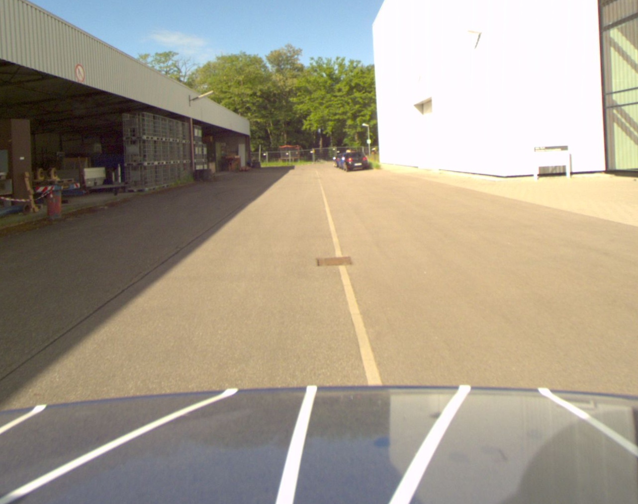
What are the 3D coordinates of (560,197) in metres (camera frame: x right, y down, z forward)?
(6.47, -1.51, 12.20)

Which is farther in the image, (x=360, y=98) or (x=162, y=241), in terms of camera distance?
(x=360, y=98)

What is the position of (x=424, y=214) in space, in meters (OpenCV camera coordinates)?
(2.57, -0.97, 11.17)

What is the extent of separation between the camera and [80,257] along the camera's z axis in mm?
7647

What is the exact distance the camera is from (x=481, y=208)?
37.4ft

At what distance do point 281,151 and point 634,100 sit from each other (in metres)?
55.2

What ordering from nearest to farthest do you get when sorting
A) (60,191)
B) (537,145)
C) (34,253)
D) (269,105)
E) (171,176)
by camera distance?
(34,253), (60,191), (537,145), (171,176), (269,105)

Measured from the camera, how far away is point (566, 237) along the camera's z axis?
7.70 metres

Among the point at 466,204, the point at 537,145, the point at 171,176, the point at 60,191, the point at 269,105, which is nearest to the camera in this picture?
the point at 466,204

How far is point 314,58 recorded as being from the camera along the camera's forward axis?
61599 mm

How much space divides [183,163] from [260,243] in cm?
1785

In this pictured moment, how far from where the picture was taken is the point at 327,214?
12.2 meters

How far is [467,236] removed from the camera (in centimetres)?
838

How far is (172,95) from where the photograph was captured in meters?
22.2

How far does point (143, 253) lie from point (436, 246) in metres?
5.03

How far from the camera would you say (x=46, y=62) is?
451 inches

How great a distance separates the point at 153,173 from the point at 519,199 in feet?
50.2

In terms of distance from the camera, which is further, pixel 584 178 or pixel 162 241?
pixel 584 178

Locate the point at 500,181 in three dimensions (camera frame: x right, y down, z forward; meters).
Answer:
(6.84, -2.71, 16.99)

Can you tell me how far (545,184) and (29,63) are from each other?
53.3ft

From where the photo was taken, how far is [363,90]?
61.8m

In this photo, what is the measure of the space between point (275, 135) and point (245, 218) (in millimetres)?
66150

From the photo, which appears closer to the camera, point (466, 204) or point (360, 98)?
point (466, 204)
